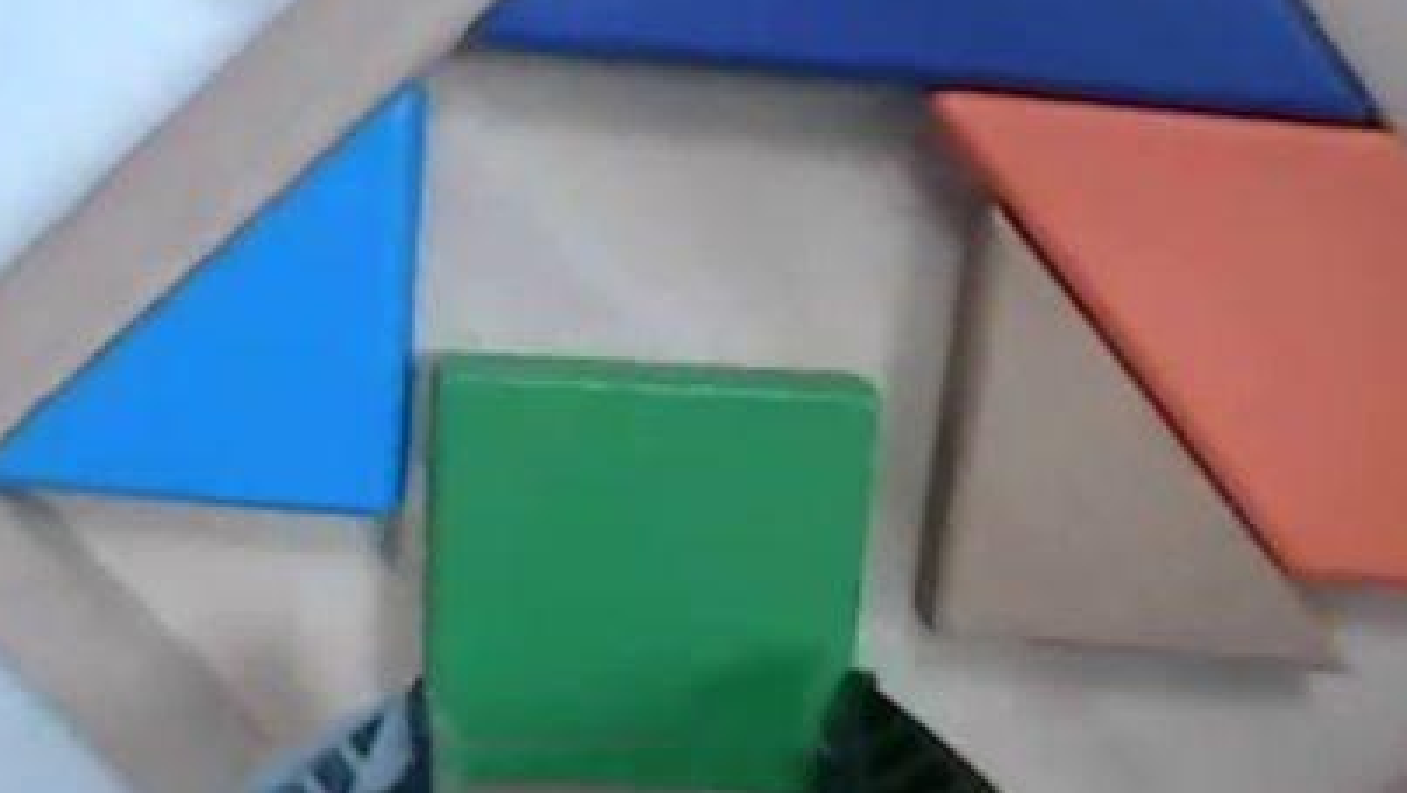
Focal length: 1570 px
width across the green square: 3.5 cm
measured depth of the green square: 12.6 cm
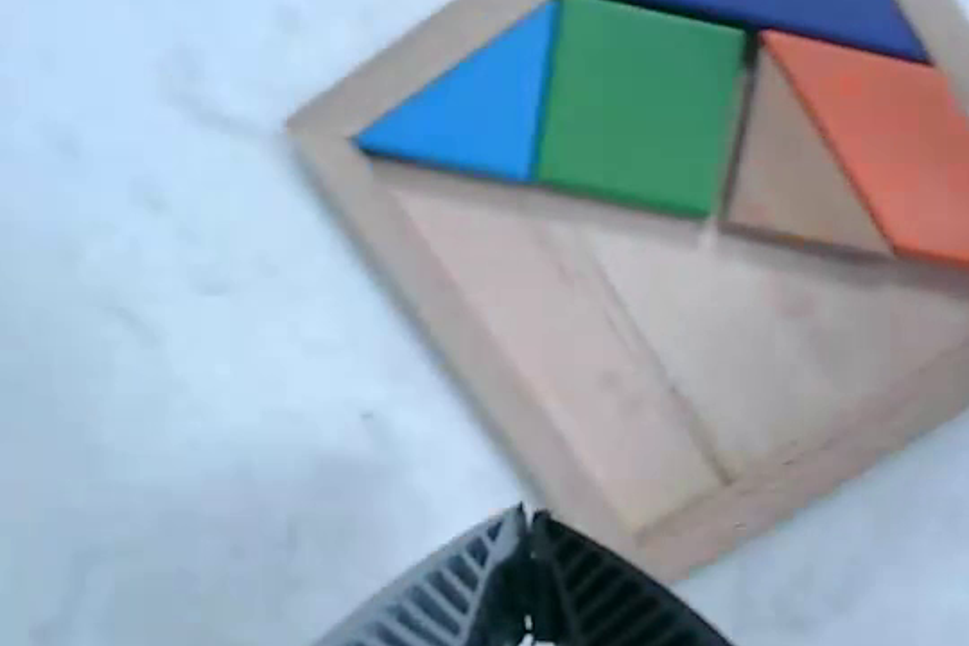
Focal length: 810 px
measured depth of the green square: 15.5 cm
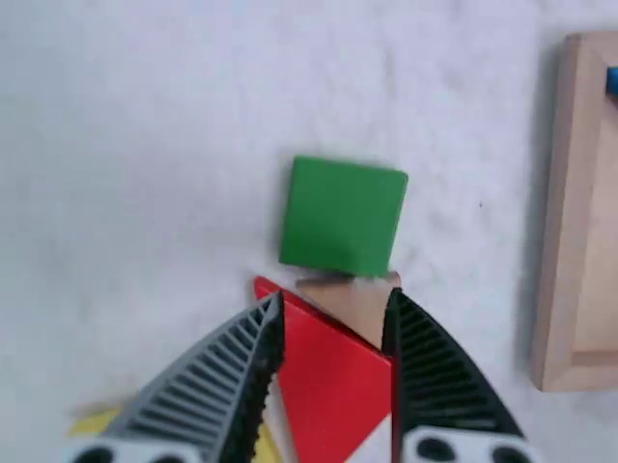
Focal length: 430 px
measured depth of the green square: 13.4 cm
